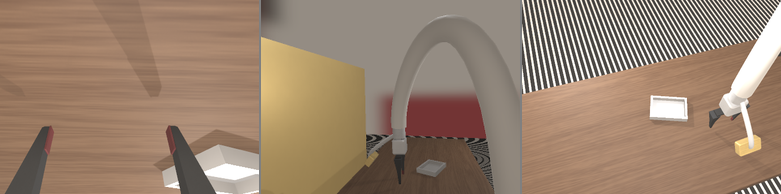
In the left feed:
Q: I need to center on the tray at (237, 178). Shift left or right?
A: The answer is right.
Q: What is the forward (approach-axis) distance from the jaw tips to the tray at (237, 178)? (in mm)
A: 14 millimetres from the fingertips.
